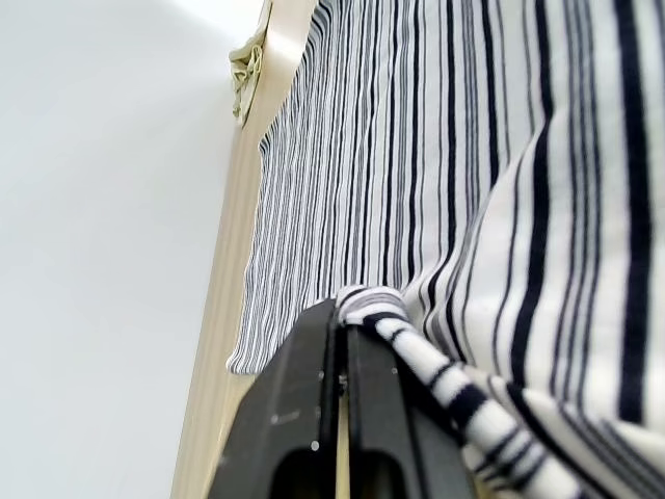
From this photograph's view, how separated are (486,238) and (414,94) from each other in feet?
0.324

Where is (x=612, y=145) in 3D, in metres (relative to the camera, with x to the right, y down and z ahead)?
(0.066, -0.031, 0.076)

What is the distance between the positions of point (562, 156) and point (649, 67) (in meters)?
0.025

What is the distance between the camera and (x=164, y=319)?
2.000ft

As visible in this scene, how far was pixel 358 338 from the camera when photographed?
72 millimetres

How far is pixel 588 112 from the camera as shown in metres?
0.081

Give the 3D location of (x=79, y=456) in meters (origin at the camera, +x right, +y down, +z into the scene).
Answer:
(-0.410, 0.293, 0.492)

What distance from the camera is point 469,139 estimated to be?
11.7 centimetres

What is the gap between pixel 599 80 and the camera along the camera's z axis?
3.16 inches

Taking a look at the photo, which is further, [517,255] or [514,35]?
[514,35]

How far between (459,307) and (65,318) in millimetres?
666

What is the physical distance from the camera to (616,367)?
0.202 feet

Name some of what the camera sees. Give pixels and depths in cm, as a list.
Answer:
- striped cloth (436, 384): 6.1 cm

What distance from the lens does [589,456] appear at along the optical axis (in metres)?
0.065

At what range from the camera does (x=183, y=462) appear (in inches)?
20.47

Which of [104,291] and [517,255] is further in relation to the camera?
[104,291]

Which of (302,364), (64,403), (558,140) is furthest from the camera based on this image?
(64,403)
